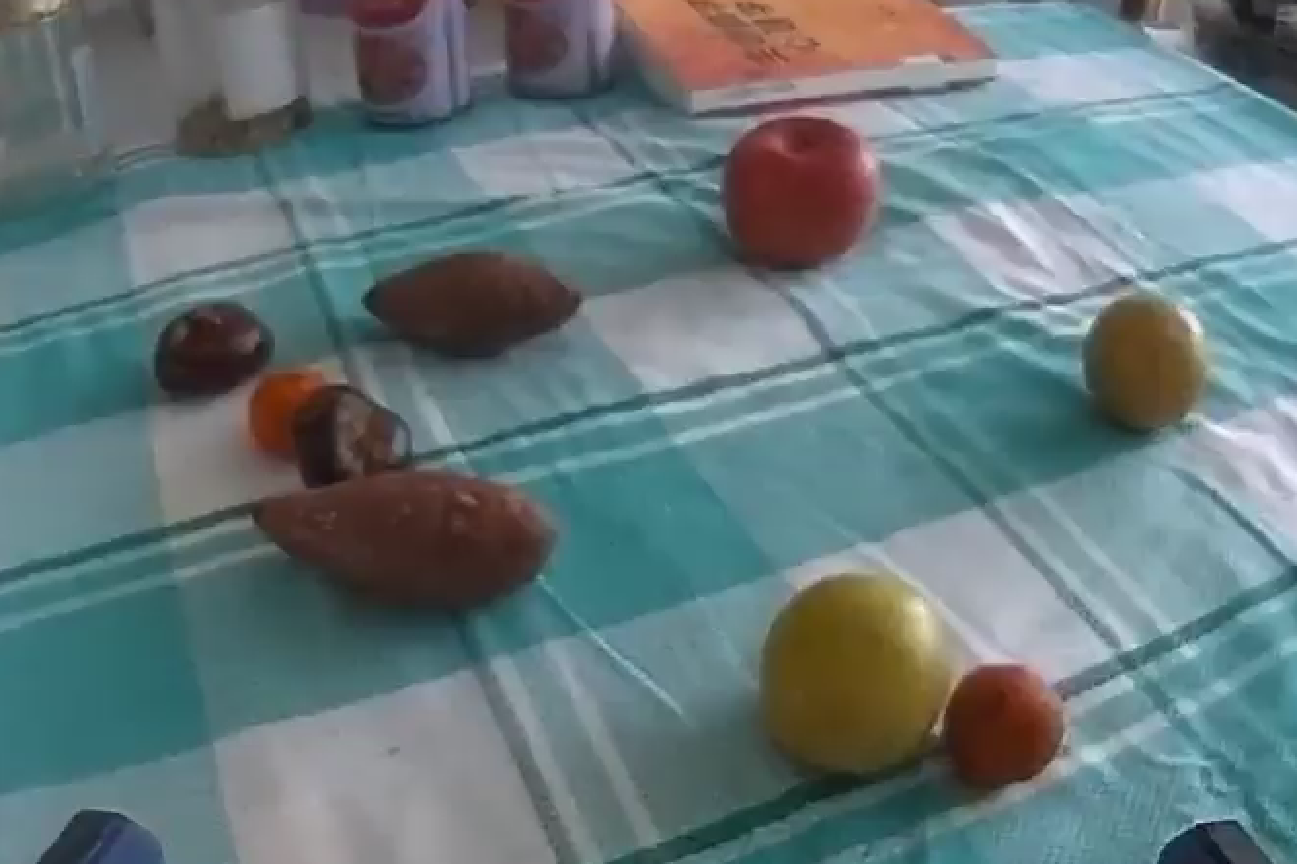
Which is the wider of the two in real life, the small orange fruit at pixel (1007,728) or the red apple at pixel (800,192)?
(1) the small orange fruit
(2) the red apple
(2) the red apple
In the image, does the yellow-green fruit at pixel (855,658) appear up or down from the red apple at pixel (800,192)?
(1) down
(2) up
(1) down
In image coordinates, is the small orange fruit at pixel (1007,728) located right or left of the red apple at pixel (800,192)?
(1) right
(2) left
(1) right
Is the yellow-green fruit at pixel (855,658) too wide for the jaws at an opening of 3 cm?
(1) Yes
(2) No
(1) Yes
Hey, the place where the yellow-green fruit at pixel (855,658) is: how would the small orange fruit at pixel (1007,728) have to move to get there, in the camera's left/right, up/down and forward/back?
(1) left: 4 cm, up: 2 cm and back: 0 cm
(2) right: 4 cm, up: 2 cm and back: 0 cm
(1) left: 4 cm, up: 2 cm and back: 0 cm
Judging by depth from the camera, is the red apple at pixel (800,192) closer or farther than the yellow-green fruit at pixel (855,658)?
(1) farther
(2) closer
(1) farther
